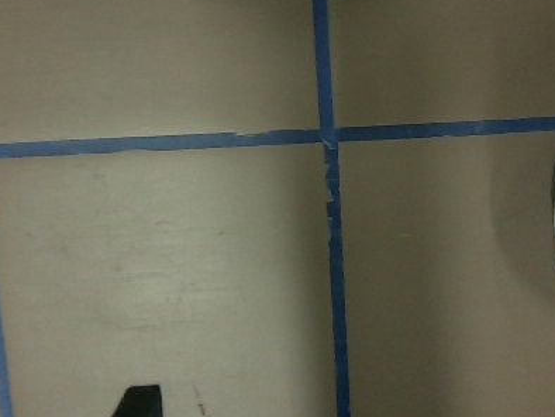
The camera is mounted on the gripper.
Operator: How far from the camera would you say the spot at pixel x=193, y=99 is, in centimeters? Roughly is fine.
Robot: Maybe 44 cm.
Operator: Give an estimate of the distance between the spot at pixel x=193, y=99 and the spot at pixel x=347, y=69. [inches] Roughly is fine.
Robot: roughly 4 in
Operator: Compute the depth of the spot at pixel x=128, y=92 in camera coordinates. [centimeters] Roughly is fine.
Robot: It's roughly 44 cm from the lens.
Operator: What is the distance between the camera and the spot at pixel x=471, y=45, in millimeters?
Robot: Around 434 mm.
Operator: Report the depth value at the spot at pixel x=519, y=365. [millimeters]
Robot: I'd estimate 485 mm.
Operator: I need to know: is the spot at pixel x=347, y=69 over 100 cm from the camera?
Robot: nope
